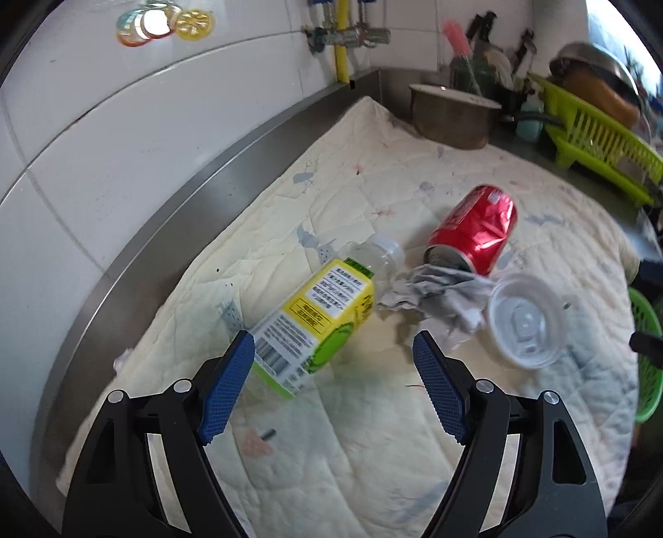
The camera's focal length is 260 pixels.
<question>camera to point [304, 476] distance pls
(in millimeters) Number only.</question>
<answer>138</answer>
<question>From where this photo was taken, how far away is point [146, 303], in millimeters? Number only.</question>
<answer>156</answer>
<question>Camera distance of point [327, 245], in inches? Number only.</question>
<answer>10.7</answer>
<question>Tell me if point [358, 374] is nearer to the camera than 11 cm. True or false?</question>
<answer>false</answer>
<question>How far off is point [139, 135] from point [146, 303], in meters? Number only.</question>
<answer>0.130</answer>
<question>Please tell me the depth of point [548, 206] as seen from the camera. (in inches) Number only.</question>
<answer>10.9</answer>
